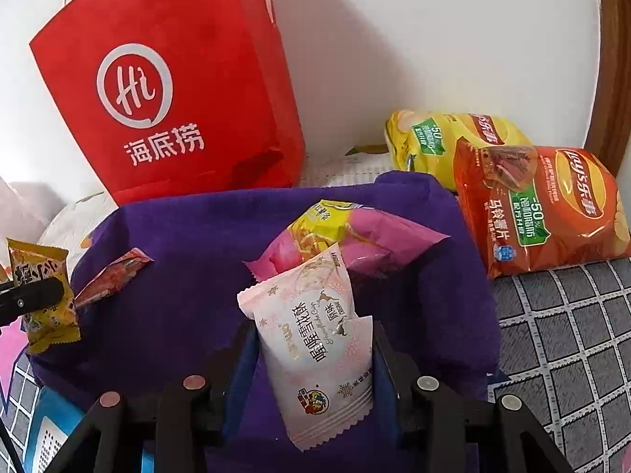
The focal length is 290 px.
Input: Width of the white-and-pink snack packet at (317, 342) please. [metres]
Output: Probably around 0.042 metres.
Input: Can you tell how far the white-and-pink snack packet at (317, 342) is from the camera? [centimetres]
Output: About 9.8 centimetres.
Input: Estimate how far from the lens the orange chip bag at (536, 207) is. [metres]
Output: 0.162 metres.
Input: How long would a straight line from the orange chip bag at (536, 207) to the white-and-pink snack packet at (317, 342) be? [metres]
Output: Looks like 0.187 metres.
